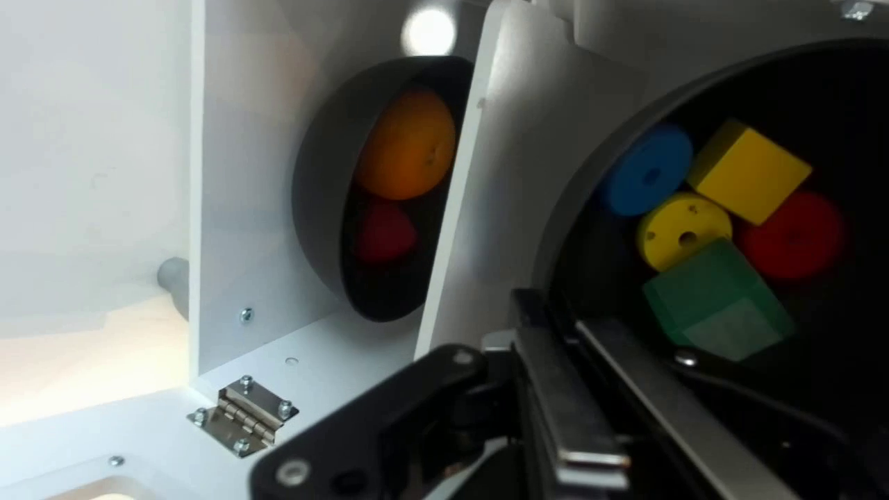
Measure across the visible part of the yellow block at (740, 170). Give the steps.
True size: about 3.5 cm
Edges: (704, 147), (785, 198)
Size in pixels = sqrt((785 - 704)^2 + (198 - 147)^2) = 96 px
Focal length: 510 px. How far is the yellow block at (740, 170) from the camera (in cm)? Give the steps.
Depth = focal length * true size / size in pixels = 510 * 3.5 / 96 = 18.6 cm
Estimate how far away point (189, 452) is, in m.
0.25
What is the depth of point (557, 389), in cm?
10.3
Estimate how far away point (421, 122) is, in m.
0.30
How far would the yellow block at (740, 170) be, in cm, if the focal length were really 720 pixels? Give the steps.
Depth = focal length * true size / size in pixels = 720 * 3.5 / 96 = 26.2 cm
